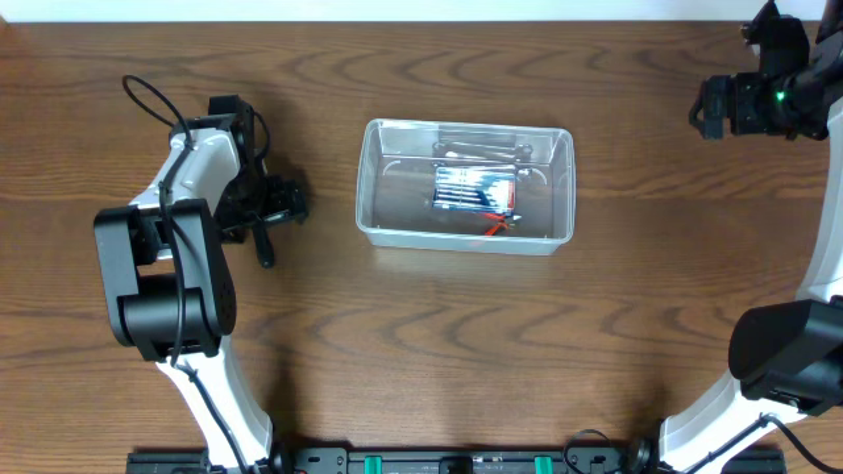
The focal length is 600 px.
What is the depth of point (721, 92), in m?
0.657
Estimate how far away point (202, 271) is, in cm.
51.2
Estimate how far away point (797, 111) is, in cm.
58.7
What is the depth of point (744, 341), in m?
0.512
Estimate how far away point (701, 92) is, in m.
0.679
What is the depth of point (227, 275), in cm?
56.0
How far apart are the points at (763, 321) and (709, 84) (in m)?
0.291
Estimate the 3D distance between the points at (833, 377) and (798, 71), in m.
0.298
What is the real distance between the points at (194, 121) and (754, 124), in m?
0.624
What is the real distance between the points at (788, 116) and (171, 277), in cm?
61.4
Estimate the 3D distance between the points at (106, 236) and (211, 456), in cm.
28.0
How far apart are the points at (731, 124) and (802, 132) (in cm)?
7.5
